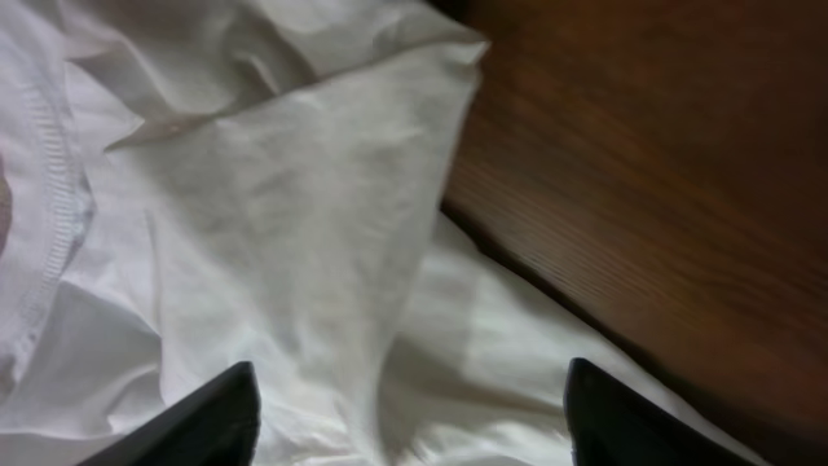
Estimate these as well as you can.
Question: Along the approach direction, how far must the gripper still advance to reach the white T-shirt at pixel <286, 233>? A rough figure will do.
Answer: About 67 mm.

Question: Is the white T-shirt at pixel <286, 233> left or right of the robot hand?
Answer: Left.

